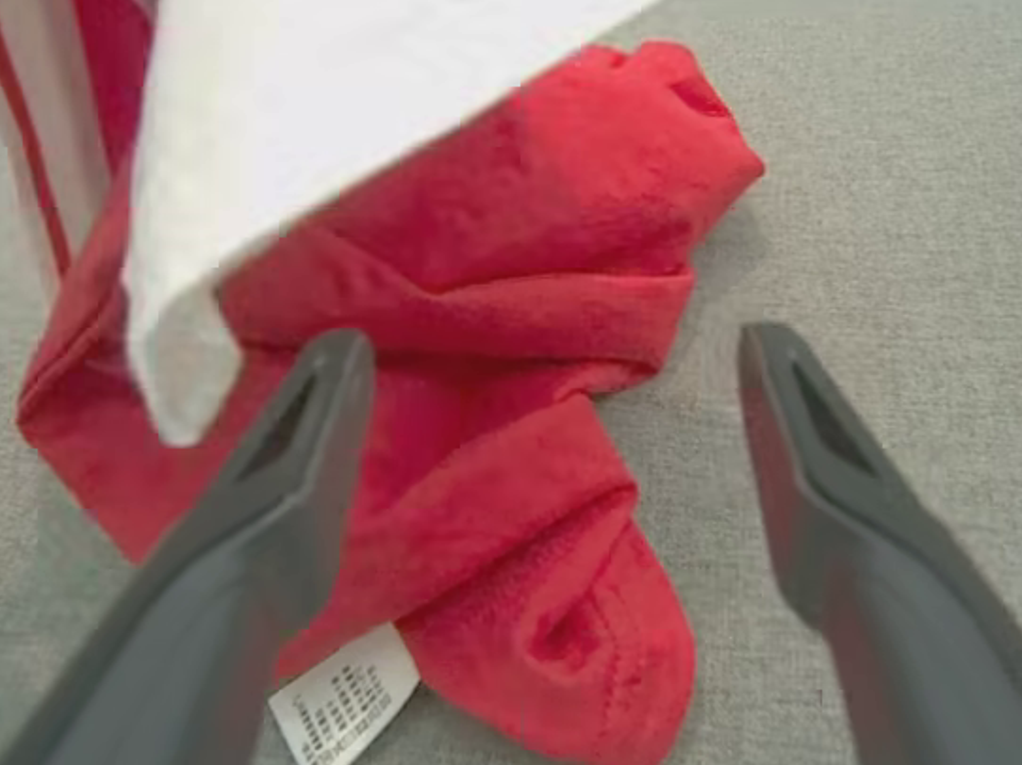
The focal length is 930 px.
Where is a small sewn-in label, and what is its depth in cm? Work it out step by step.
Position in the image: (332, 709)
Edges: (289, 749), (415, 666)
Size in the image = sqrt((415 - 289)**2 + (749 - 666)**2) = 151 px
Physical size ~ 3.0 cm
Depth = focal length * physical size / size in the image = 930 * 3.0 / 151 = 18.5 cm
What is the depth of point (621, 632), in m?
0.179
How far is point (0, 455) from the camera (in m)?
0.254
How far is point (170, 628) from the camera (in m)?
0.069
